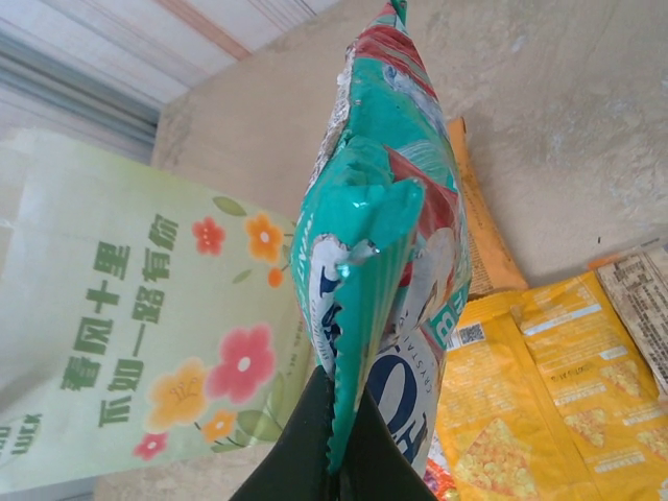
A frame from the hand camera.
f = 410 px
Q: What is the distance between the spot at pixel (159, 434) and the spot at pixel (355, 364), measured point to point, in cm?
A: 27.5
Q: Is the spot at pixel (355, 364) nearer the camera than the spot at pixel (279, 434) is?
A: yep
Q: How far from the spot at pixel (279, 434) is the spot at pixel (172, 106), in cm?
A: 60.4
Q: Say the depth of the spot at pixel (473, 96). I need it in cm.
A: 35.6
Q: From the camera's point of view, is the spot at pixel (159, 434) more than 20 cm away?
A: yep
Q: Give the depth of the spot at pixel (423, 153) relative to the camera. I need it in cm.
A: 9.9
